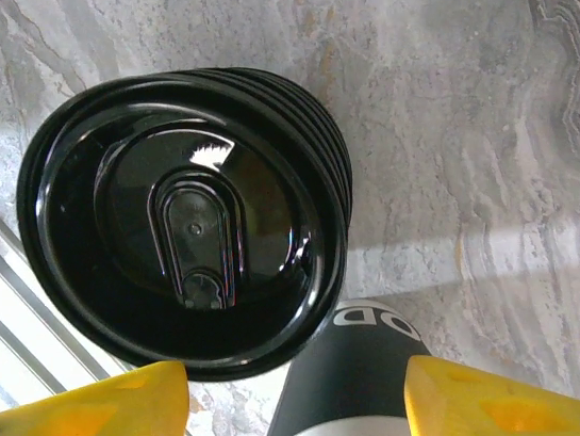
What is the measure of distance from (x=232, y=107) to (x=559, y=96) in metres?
0.147

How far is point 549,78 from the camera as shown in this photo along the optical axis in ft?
0.556

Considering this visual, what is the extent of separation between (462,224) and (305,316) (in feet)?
0.359

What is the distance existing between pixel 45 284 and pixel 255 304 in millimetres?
61

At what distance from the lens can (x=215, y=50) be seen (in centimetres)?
18.1

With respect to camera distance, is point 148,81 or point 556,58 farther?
point 556,58

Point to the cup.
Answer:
[350,376]

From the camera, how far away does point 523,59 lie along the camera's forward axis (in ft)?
0.554

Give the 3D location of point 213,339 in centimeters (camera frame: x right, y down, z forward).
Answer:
(-2.4, 3.8, 12.9)

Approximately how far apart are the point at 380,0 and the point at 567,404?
15.6 centimetres

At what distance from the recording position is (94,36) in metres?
0.184

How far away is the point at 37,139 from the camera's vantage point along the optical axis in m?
0.104

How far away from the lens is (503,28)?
16.6 cm

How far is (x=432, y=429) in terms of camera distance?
0.077 metres

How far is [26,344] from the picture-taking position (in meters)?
0.235

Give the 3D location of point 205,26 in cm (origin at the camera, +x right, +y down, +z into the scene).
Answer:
(-3.6, -8.2, 17.8)

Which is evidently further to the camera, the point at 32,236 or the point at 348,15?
the point at 348,15

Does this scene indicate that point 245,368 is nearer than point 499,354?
Yes
